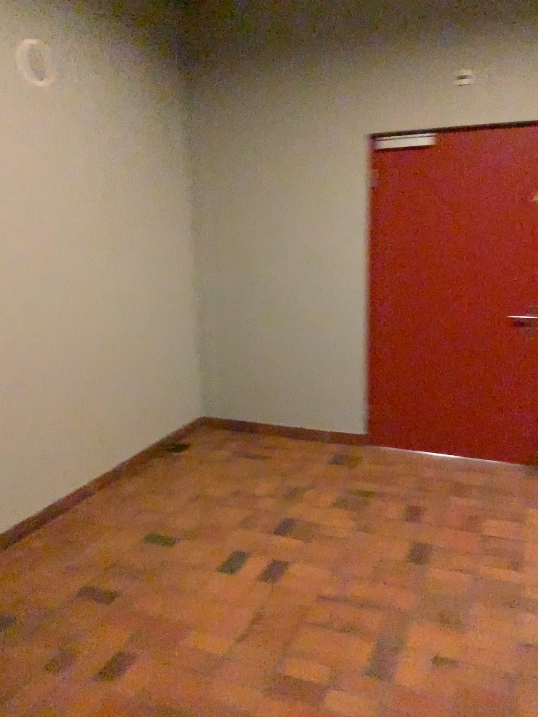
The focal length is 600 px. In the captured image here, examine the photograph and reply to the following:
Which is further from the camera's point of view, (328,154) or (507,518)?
(328,154)

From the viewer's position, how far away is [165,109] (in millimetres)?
4180

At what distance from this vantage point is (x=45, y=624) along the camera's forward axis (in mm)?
2461

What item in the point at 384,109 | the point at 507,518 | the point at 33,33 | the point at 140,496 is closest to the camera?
the point at 33,33

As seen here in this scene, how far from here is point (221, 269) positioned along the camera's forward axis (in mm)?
4570

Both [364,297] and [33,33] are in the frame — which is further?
[364,297]

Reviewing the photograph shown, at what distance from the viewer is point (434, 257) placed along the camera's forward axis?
157 inches

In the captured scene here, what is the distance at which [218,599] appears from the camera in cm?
260

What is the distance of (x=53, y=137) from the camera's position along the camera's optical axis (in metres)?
3.22

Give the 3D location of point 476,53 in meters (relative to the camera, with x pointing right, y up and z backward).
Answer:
(1.27, 1.81, -3.62)

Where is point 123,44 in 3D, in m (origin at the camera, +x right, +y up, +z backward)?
(-0.87, 1.84, -3.59)

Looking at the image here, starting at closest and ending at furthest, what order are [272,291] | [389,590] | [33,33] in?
[389,590], [33,33], [272,291]

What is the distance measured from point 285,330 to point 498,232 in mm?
1614

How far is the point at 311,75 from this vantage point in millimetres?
4023

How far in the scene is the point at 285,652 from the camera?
2.26 metres

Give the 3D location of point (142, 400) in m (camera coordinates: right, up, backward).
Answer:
(-0.87, -0.35, -4.14)

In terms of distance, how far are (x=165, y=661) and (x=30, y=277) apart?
1970mm

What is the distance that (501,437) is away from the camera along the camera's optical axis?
4.07 meters

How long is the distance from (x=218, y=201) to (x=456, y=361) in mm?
2066

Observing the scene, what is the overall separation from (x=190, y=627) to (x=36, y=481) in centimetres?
133

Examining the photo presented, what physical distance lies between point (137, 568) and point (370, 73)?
3.28 meters

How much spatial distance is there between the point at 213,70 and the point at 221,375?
2240 mm

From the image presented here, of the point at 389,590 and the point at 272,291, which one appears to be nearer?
the point at 389,590
